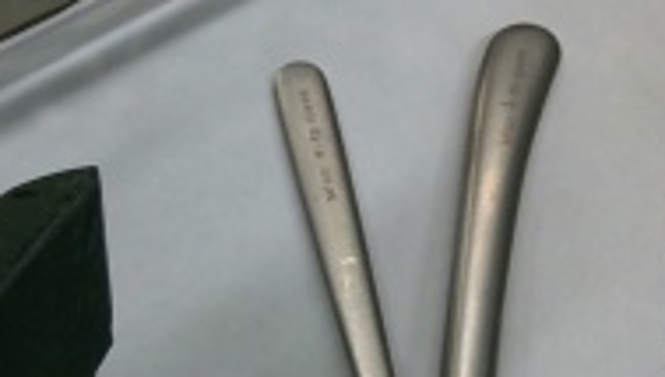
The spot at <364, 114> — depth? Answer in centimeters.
Roughly 18.3 centimeters.
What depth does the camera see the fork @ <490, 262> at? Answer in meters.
The camera is 0.169 meters from the fork @ <490, 262>.
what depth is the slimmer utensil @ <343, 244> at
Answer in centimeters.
Depth: 16.7 centimeters.
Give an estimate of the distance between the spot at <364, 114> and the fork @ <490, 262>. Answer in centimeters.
4.6 centimeters
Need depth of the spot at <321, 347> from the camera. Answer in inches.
Close to 6.2 inches.
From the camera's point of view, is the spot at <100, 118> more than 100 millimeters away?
Yes.
